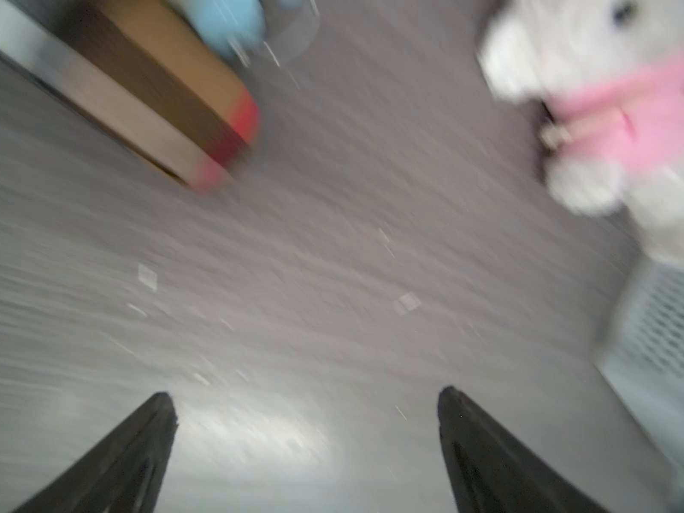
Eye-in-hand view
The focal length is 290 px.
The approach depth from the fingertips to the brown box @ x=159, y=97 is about 8.6 cm.
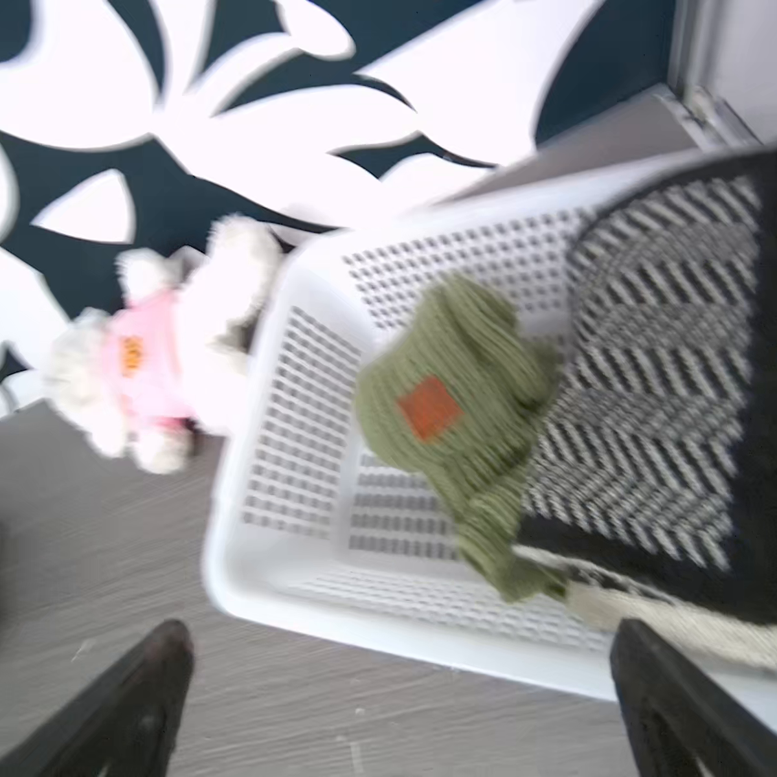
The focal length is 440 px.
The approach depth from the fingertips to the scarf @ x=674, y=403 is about 12.3 cm.
